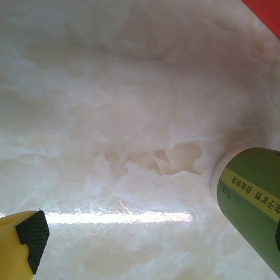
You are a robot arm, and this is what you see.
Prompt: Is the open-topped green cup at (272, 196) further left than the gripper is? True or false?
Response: false

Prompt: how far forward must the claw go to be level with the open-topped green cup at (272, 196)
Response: ~3.5 cm

